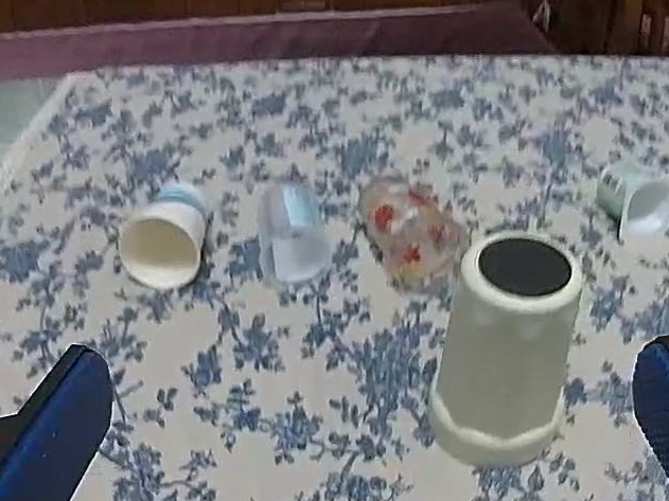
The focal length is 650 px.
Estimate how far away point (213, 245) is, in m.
0.580
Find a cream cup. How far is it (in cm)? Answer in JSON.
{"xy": [509, 347], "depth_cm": 33.5}
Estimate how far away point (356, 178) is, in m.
0.683
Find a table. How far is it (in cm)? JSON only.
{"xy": [588, 123], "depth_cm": 80.5}
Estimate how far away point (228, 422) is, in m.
0.408
